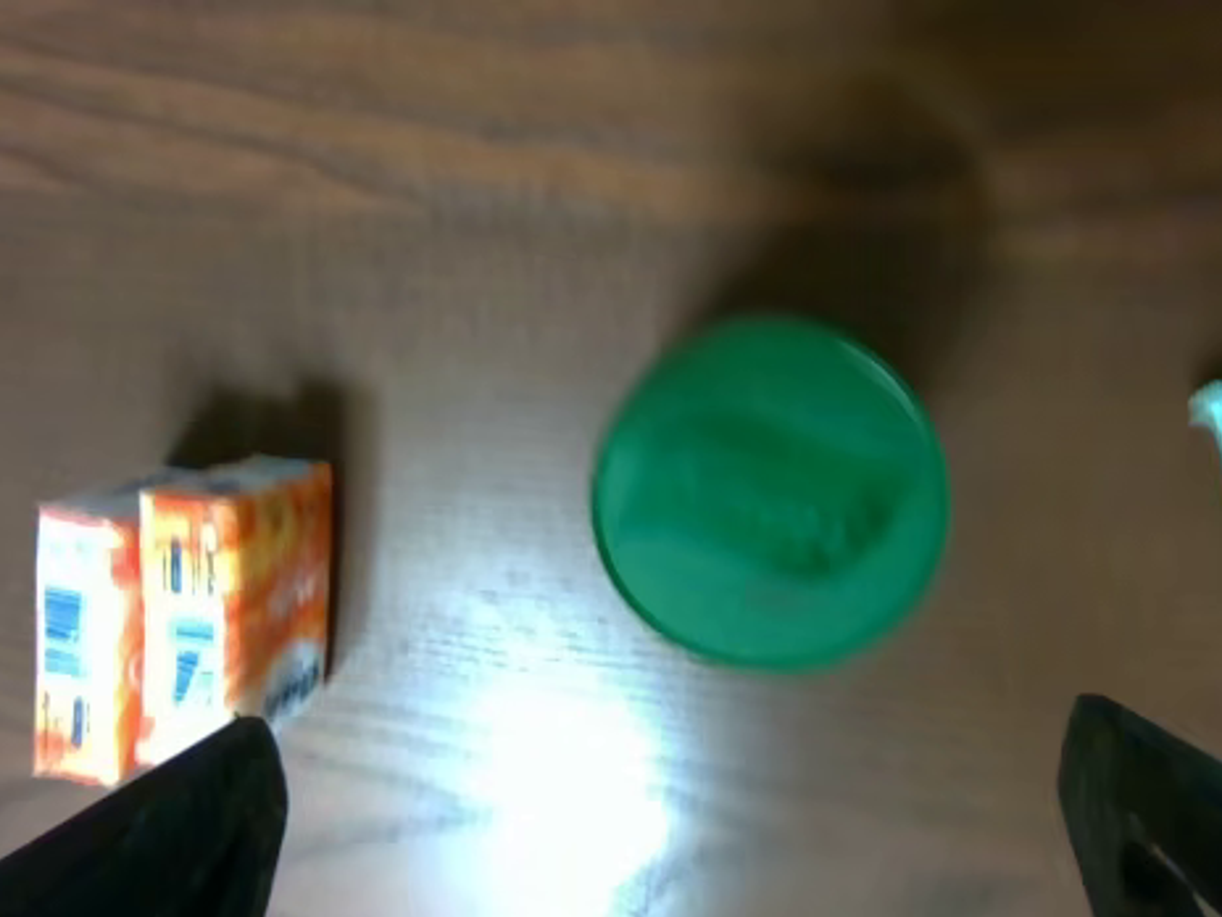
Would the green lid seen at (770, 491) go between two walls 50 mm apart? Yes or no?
no
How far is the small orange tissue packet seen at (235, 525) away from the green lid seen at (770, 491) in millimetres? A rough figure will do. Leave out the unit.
133
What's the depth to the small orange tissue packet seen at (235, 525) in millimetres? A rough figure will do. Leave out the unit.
206
